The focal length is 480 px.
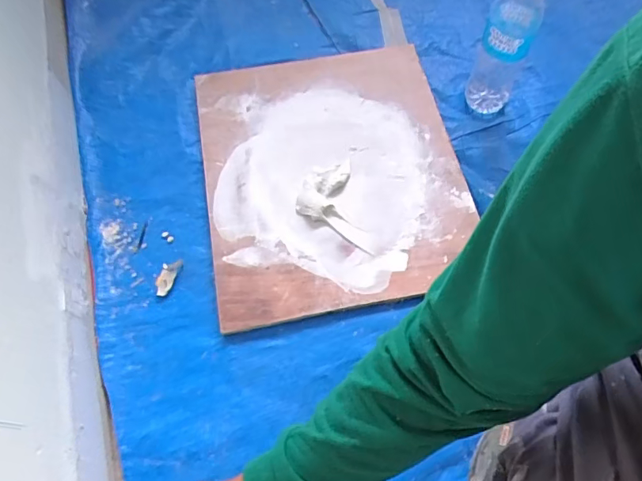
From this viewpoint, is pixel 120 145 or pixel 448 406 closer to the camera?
pixel 448 406

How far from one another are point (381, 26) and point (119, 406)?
0.88m

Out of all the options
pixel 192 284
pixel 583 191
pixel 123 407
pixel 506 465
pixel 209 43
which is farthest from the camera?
pixel 209 43

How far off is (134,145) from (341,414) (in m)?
0.67

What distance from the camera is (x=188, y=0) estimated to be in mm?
1059

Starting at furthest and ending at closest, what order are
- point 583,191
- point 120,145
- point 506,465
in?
1. point 120,145
2. point 506,465
3. point 583,191

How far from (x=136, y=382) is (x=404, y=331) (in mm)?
451

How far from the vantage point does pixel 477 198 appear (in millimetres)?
799

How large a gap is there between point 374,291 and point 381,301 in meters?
0.02

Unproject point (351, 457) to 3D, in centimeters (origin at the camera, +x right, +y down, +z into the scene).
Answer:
(2.8, 19.1, 42.0)

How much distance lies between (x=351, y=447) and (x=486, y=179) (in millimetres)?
546

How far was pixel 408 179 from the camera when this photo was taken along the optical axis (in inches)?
32.01

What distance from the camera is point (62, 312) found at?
0.62m

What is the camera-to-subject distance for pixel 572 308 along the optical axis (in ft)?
0.79

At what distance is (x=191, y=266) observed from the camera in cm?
77.2

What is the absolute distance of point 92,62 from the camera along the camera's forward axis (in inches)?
37.41

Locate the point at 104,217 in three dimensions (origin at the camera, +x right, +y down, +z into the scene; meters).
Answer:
(-0.361, -0.039, 0.820)

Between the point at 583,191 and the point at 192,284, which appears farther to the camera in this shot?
the point at 192,284

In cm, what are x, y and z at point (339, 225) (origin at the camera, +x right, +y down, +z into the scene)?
(3.1, -2.5, 76.8)

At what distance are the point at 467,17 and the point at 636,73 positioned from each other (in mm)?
939

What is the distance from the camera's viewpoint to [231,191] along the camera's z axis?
0.82 metres

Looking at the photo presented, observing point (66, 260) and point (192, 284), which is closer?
point (66, 260)

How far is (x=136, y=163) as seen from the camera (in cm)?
87.7
